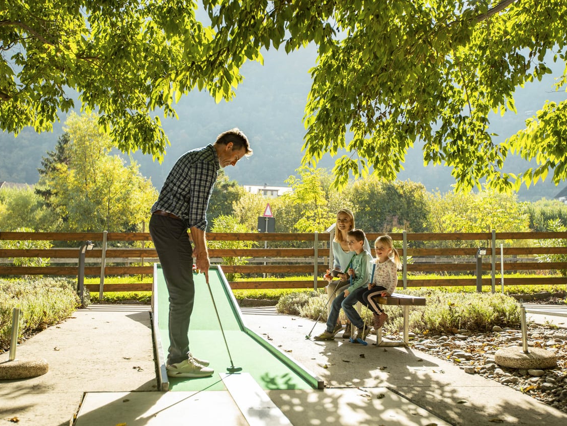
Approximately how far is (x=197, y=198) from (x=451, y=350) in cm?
343

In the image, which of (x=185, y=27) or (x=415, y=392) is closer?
(x=415, y=392)

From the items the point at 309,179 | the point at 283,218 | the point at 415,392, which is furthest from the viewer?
the point at 283,218

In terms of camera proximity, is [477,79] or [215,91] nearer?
[215,91]

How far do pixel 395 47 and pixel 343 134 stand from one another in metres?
1.40

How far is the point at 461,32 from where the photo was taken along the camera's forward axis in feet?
17.6

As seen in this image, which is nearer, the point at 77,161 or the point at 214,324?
the point at 214,324

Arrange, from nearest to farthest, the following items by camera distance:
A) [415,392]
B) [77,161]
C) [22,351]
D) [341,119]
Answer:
[415,392]
[22,351]
[341,119]
[77,161]

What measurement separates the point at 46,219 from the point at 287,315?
134 feet

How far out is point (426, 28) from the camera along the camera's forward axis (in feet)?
18.6

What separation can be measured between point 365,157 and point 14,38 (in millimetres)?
6057

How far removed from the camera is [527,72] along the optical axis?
7545 millimetres

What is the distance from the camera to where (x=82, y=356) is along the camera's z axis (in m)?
5.09

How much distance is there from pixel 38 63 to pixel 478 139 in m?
7.05

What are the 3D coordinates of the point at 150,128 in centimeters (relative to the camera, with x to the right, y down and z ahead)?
(-230, -146, 933)

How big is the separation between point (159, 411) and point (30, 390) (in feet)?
3.86

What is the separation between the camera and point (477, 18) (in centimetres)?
543

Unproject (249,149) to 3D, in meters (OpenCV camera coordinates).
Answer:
(-0.28, -0.53, 4.43)

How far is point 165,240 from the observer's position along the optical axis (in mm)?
4123

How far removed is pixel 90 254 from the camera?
1556 centimetres

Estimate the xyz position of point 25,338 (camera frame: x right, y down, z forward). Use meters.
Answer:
(-2.87, 1.39, 6.00)

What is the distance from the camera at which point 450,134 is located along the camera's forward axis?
7.54m

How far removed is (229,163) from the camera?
14.1ft
